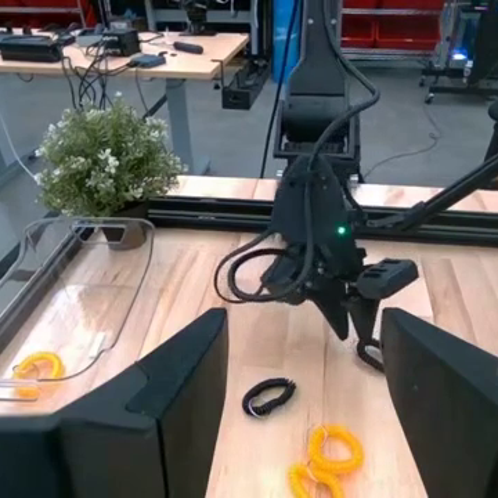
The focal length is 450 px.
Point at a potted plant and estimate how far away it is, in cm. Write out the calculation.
Pixel: (114, 170)
Endpoints: (40, 153), (178, 157)
Size in the image = sqrt((178 - 40)**2 + (157 - 153)**2) = 138 px
Actual size ~ 18.3 cm
Depth = focal length * actual size / size in the image = 450 * 18.3 / 138 = 59.7 cm
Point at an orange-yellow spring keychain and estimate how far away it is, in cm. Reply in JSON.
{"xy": [323, 469], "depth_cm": 41.3}
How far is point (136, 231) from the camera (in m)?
0.64
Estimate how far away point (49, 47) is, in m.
1.90
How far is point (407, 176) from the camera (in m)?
2.63
